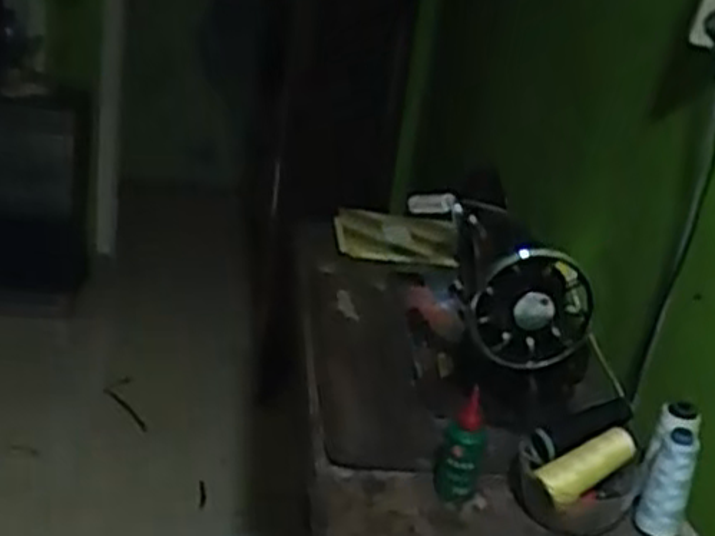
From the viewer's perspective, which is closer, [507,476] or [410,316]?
[507,476]

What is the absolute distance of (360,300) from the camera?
131.4 cm

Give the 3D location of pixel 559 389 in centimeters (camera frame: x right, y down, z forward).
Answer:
(22.0, 13.2, 105.1)

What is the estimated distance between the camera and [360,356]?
1.138 meters

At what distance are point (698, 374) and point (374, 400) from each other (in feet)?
1.166

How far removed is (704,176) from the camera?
39.07 inches

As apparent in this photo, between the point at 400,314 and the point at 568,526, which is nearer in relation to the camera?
the point at 568,526

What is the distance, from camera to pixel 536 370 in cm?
102.5

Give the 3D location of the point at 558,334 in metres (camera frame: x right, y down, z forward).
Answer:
(0.206, 0.069, 0.991)

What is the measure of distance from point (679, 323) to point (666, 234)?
0.360 feet

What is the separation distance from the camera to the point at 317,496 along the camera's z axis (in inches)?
37.33

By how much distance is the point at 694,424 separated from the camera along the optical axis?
0.924m

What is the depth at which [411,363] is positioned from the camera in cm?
107.9

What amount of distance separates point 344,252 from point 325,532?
1.781 feet

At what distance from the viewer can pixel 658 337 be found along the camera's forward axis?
1076 millimetres

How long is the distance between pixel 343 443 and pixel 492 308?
0.211 meters

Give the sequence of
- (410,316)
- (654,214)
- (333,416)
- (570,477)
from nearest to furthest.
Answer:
1. (570,477)
2. (333,416)
3. (654,214)
4. (410,316)

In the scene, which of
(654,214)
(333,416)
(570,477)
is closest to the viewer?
(570,477)

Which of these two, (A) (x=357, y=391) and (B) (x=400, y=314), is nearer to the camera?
(A) (x=357, y=391)

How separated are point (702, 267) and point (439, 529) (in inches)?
15.53

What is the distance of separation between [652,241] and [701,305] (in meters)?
0.155

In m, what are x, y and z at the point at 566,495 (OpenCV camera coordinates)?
(0.200, 0.218, 0.923)

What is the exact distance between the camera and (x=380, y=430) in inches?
40.48
